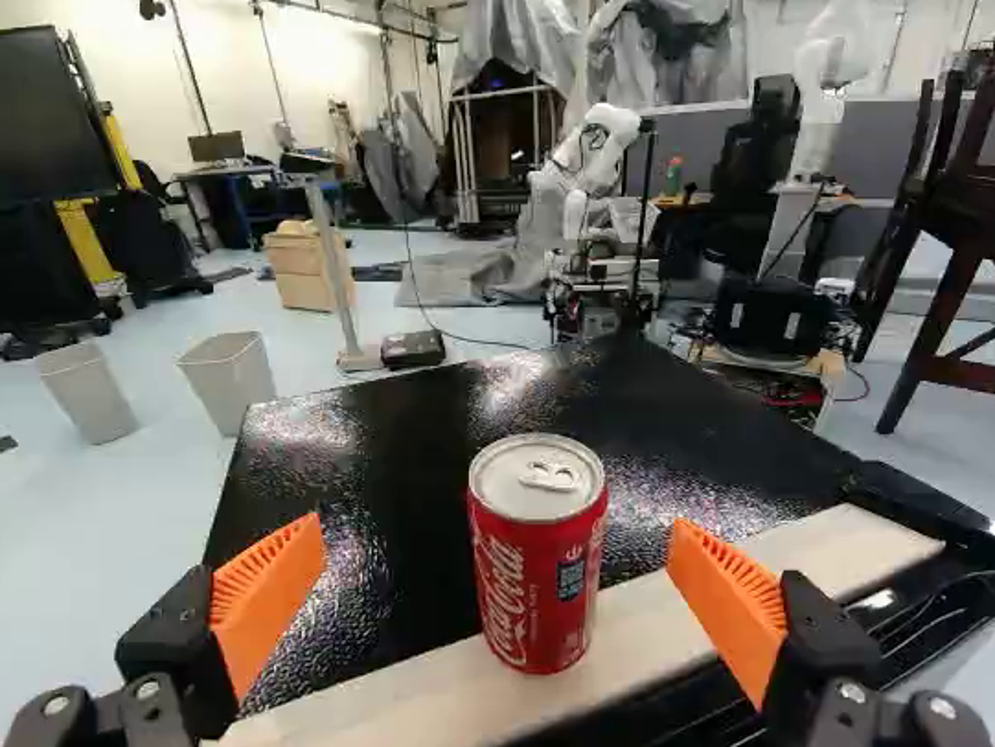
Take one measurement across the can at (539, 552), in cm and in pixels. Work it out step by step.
Actual size ≈ 5.1 cm
Endpoints: (473, 552), (600, 552)
Size in the image = 600 − 473 = 127 px
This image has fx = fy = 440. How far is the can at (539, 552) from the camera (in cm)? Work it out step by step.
Depth = focal length × actual size / size in the image = 440 × 5.1 / 127 = 17.7 cm
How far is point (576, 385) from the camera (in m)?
0.456
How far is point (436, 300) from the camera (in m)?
3.407
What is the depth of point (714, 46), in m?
3.304
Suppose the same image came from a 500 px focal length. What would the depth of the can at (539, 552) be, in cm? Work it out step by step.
Depth = focal length × actual size / size in the image = 500 × 5.1 / 127 = 20.1 cm
